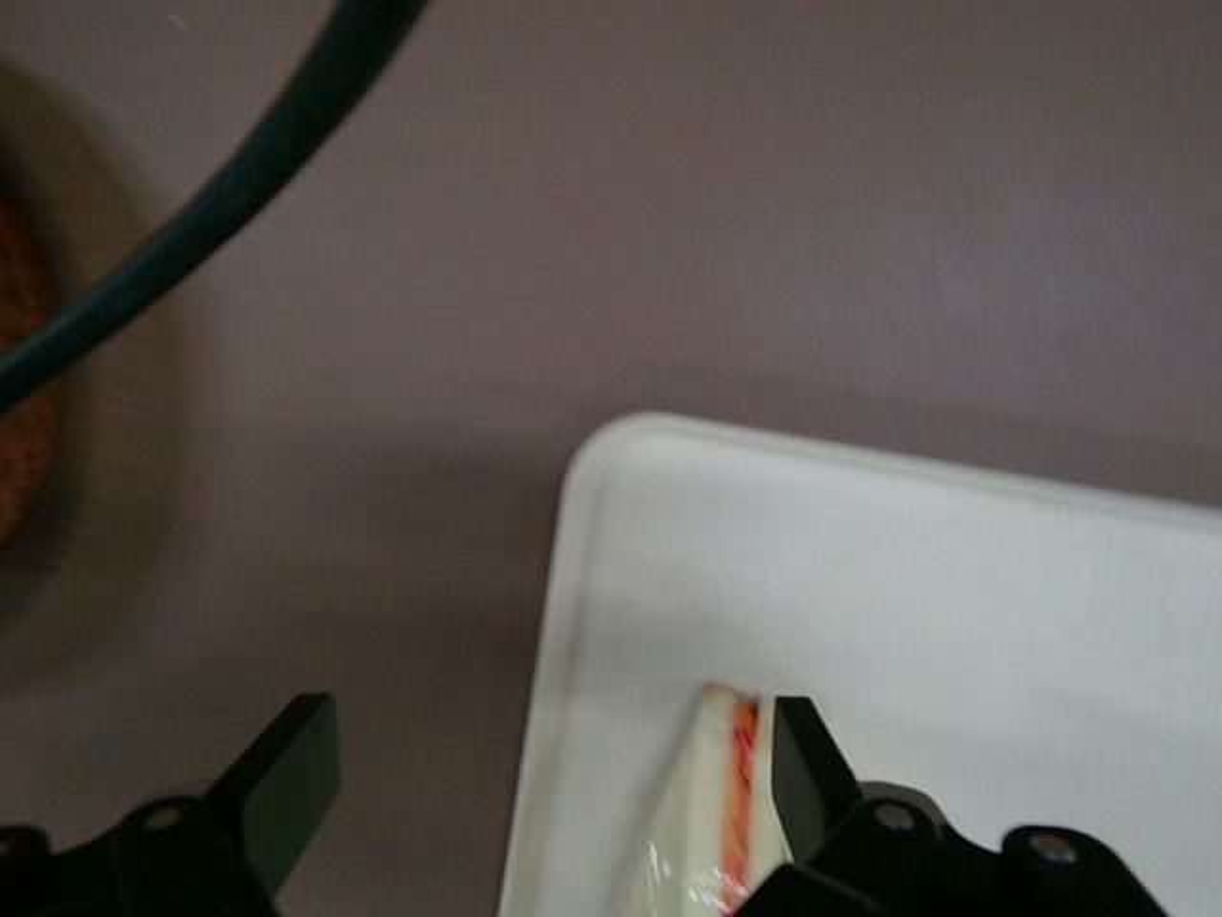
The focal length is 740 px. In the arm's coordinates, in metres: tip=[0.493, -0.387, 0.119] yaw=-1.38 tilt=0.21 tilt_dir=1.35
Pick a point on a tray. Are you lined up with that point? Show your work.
Tray: pixel (919, 572)
Spot straight below the gripper: (641, 582)
Error right in the image: about 0.099 m
Error up in the image: about 0.007 m
Image right, in the arm's axes = (cos(yaw), sin(yaw)) = (cos(-1.38), sin(-1.38)) = (0.190, -0.982)
Image up, in the arm's axes = (-sin(yaw), cos(yaw)) = (0.982, 0.190)
Move = error right * image right + error up * image up = 0.099 * (0.190, -0.982) + 0.007 * (0.982, 0.190) = (0.026, -0.096) m
Target = tip + move = (0.493, -0.387) + (0.026, -0.096) = (0.519, -0.483) m
Length of the move = sqrt(0.026^2 + (-0.096)^2) = 0.099 m
Lined up (within 0.02 m)? 0.099 >= 0.02, so no
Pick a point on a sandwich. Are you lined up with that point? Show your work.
Sandwich: pixel (718, 812)
Spot straight below the gripper: (641, 582)
Error right in the image: about 0.030 m
Error up in the image: about -0.083 m
Image right, in the arm's axes = (cos(yaw), sin(yaw)) = (cos(-1.38), sin(-1.38)) = (0.190, -0.982)
Image up, in the arm's axes = (-sin(yaw), cos(yaw)) = (0.982, 0.190)
Move = error right * image right + error up * image up = 0.030 * (0.190, -0.982) + (-0.083) * (0.982, 0.190) = (-0.076, -0.045) m
Target = tip + move = (0.493, -0.387) + (-0.076, -0.045) = (0.417, -0.432) m
Length of the move = sqrt((-0.076)^2 + (-0.045)^2) = 0.088 m
Lined up (within 0.02 m)? 0.088 >= 0.02, so no
